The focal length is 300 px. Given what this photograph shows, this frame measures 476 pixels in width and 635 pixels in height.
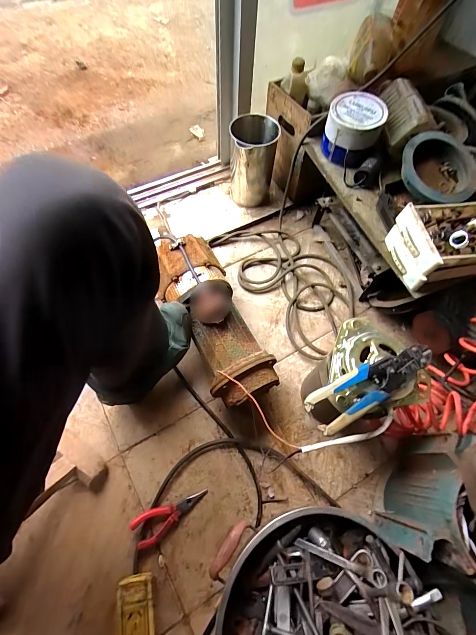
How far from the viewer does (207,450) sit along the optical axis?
63.5 cm

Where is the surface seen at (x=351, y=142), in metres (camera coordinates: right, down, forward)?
(0.250, -0.386, 0.657)

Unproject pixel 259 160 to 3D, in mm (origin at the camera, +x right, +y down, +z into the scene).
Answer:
(59, -433, 825)

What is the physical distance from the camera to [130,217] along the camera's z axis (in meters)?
0.247

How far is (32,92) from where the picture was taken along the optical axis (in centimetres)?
110.9

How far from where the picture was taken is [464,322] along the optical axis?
64.5 cm

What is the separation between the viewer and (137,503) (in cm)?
59.2

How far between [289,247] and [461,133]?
0.478 m

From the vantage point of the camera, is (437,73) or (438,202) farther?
(437,73)

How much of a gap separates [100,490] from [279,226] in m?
0.795

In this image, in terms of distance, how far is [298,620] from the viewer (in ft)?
1.505

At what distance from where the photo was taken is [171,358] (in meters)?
0.629

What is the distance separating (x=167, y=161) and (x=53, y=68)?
2.233ft

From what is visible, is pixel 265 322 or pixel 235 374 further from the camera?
pixel 265 322

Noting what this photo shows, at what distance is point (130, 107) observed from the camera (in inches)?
42.65

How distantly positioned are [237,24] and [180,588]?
1052mm

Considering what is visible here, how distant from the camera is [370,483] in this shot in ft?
2.064

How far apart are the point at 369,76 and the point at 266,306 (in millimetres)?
585

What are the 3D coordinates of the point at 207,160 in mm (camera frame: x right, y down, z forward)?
(-102, -531, 1007)

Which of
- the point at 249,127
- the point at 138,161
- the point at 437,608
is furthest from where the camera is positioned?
the point at 138,161

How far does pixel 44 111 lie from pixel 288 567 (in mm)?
1451

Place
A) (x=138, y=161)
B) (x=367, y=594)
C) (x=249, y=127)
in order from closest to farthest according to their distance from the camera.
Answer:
(x=367, y=594) → (x=249, y=127) → (x=138, y=161)

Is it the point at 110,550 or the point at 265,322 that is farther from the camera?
the point at 265,322
